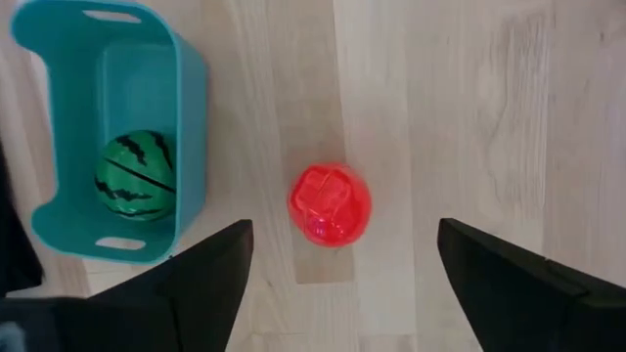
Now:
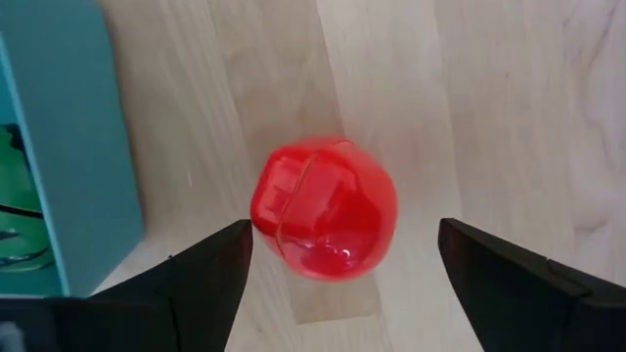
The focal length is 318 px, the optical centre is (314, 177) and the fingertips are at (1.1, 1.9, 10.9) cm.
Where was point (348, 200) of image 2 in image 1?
[346, 201]
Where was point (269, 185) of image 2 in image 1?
[303, 186]
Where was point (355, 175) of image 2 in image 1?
[351, 186]
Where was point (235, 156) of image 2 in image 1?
[273, 165]
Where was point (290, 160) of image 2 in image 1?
[316, 174]
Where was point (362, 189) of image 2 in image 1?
[354, 194]
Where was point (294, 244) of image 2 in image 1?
[313, 219]
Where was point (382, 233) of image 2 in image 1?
[362, 218]
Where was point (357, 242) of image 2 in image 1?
[348, 222]
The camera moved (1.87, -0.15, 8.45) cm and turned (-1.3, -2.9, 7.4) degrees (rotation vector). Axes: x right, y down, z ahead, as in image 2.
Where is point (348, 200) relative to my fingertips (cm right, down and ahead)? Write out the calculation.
In image 1: (346, 201)
Lens distortion: small, but the shift is too small to rely on once the turn is undone
Depth: about 9.9 cm
Right of the camera = (x - centre x) * depth / focal length = (348 - 314) * 9.9 / 318 = 1.1 cm
Down from the camera = (y - centre y) * depth / focal length = (200 - 177) * 9.9 / 318 = 0.7 cm
Offset = (right, down, depth) - fingertips = (1.1, 0.7, 9.9) - (1.1, 1.9, 10.9) = (0.0, -1.2, -1.0) cm
Would the fingertips close on that exact spot? maybe
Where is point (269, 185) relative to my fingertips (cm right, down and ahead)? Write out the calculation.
In image 1: (303, 186)
Lens distortion: small
With the camera's turn undone = (303, 186) rotated by (1.3, 2.9, -7.4) degrees = (320, 179)
Parallax in x = 320 - 269 = 51 px
Pixels from centre = 320 - 314 = 6 px
Depth = (focal length * move right - pixels from centre * move ahead) / parallax = (318 * 1.87 - 6 * 8.45) / 51 = (594.66 - 50.7) / 51 = 543.96 / 51 = 10.7 cm
Right of the camera = (x - centre x) * depth / focal length = (269 - 314) * 10.7 / 318 = -1.5 cm
Down from the camera = (y - centre y) * depth / focal length = (185 - 177) * 10.7 / 318 = 0.3 cm
Offset = (right, down, depth) - fingertips = (-1.5, 0.3, 10.7) - (1.1, 1.9, 10.9) = (-2.6, -1.6, -0.2) cm
Would the fingertips close on that exact spot? maybe
